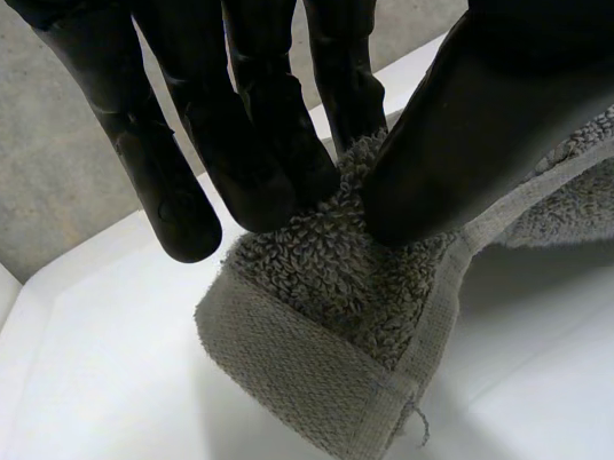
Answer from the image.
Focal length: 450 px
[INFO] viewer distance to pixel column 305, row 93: 660 millimeters
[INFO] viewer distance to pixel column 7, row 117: 548 millimeters
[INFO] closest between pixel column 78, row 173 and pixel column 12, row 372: Pixel column 12, row 372
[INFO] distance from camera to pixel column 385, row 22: 671 millimeters
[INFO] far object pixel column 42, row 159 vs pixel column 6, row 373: Pixel column 42, row 159
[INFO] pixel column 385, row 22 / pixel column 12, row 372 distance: 635 millimeters
